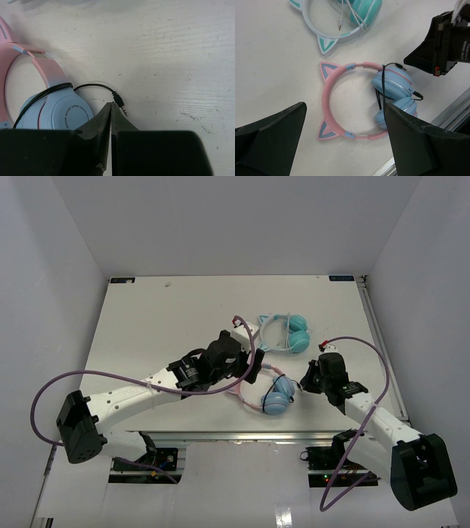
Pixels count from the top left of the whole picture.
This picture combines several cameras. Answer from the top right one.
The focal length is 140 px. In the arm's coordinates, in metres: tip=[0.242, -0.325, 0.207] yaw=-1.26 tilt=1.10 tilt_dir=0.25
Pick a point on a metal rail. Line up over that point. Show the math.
Metal rail: at (451, 110)
Spot straight below the gripper: (338, 113)
Error right in the image: about 0.285 m
Error up in the image: about 0.010 m
Image right, in the arm's axes = (cos(yaw), sin(yaw)) = (cos(-1.26), sin(-1.26)) = (0.306, -0.952)
Image up, in the arm's axes = (-sin(yaw), cos(yaw)) = (0.952, 0.306)
Move = error right * image right + error up * image up = 0.285 * (0.306, -0.952) + 0.010 * (0.952, 0.306) = (0.097, -0.268) m
Goal = tip + move = (0.242, -0.325) + (0.097, -0.268) = (0.339, -0.593) m
Length of the move = sqrt(0.097^2 + (-0.268)^2) = 0.285 m
Lined up to begin with (within 0.02 m)? 0.285 >= 0.02, so no
